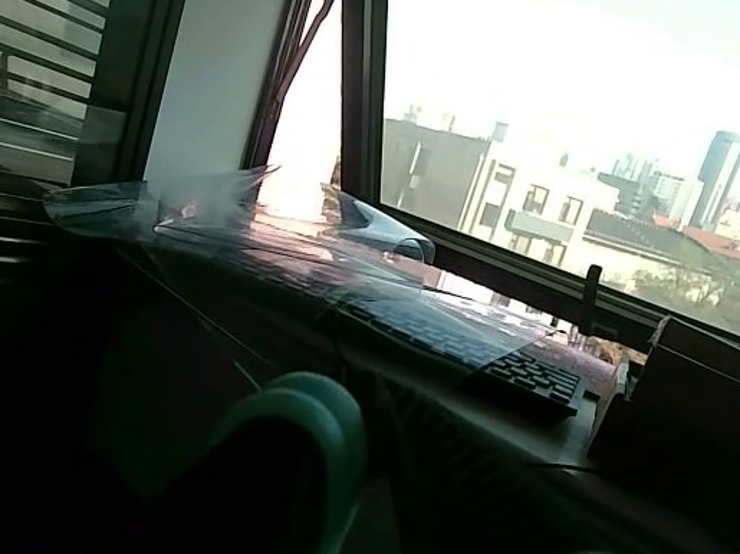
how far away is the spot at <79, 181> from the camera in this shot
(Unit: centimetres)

77.7 centimetres

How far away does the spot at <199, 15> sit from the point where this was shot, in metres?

0.812 metres

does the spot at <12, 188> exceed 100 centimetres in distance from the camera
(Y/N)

N

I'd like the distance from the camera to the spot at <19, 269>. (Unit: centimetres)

74.7 centimetres

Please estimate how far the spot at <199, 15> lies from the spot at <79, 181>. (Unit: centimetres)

24.7 centimetres

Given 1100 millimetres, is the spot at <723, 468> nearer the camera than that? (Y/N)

Y

